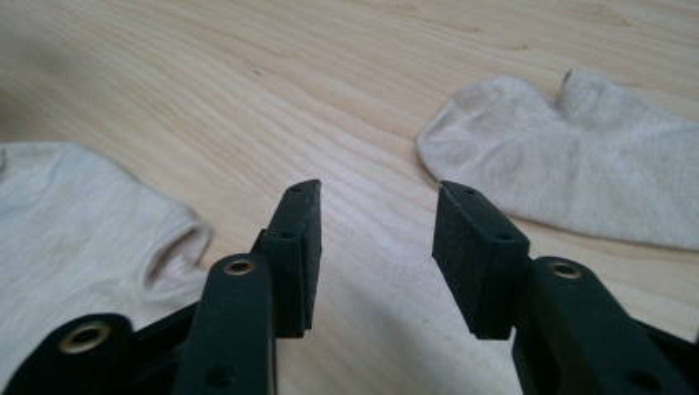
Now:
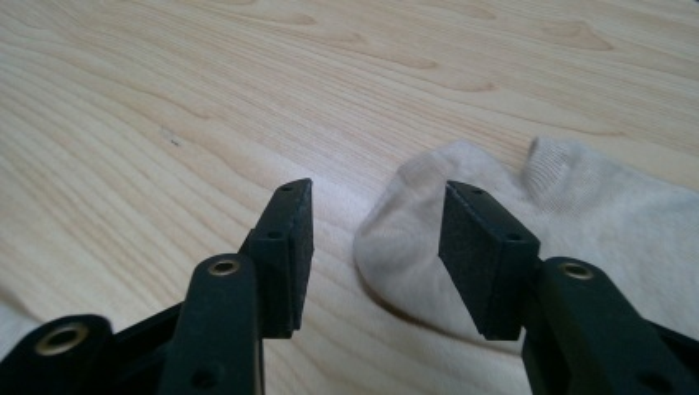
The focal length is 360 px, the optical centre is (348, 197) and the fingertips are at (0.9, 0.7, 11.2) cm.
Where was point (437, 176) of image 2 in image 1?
[484, 102]
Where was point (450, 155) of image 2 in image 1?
[496, 85]
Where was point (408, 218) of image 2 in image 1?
[460, 131]
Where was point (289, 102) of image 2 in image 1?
[354, 49]
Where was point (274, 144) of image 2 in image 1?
[343, 77]
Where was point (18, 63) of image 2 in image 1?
[119, 11]
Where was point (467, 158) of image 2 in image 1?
[510, 87]
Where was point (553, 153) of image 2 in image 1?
[584, 81]
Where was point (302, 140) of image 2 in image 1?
[367, 76]
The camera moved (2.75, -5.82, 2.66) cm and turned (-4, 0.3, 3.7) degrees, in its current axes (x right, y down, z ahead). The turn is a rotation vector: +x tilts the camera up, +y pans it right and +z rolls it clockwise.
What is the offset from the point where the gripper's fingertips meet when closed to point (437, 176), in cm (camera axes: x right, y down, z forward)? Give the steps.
Match in image 1: (484, 102)
Lens distortion: small
Without the rotation = (484, 102) rotated by (4, -0.3, -3.7) degrees = (477, 66)
Disparity in y = 66 - 176 = -110 px
Pixels from centre = 66 - 197 = -131 px
Depth = (focal length * move down - pixels from centre * move ahead) / disparity = (360 * (-5.82) - (-131) * 2.66) / (-110) = (-2095.2 - (-348.46)) / (-110) = -1746.74 / (-110) = 15.9 cm
Right of the camera = (x - centre x) * depth / focal length = (437 - 348) * 15.9 / 360 = 3.9 cm
Down from the camera = (y - centre y) * depth / focal length = (176 - 197) * 15.9 / 360 = -0.9 cm
From the fingertips = (right, down, depth) - fingertips = (3.9, -0.9, 15.9) - (0.9, 0.7, 11.2) = (3.0, -1.6, 4.7) cm
Is that point where the fingertips would close? no
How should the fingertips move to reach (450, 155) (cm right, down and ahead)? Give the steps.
Match in image 1: (496, 85)
Lens distortion: small
Without the rotation = (496, 85) rotated by (4, -0.3, -3.7) degrees = (489, 47)
Disparity in y = 47 - 155 = -108 px
Pixels from centre = 47 - 197 = -150 px
Depth = (focal length * move down - pixels from centre * move ahead) / disparity = (360 * (-5.82) - (-150) * 2.66) / (-108) = (-2095.2 - (-399)) / (-108) = -1696.2 / (-108) = 15.7 cm
Right of the camera = (x - centre x) * depth / focal length = (450 - 348) * 15.7 / 360 = 4.4 cm
Down from the camera = (y - centre y) * depth / focal length = (155 - 197) * 15.7 / 360 = -1.8 cm
From the fingertips = (right, down, depth) - fingertips = (4.4, -1.8, 15.7) - (0.9, 0.7, 11.2) = (3.5, -2.5, 4.5) cm
Is that point where the fingertips would close? no
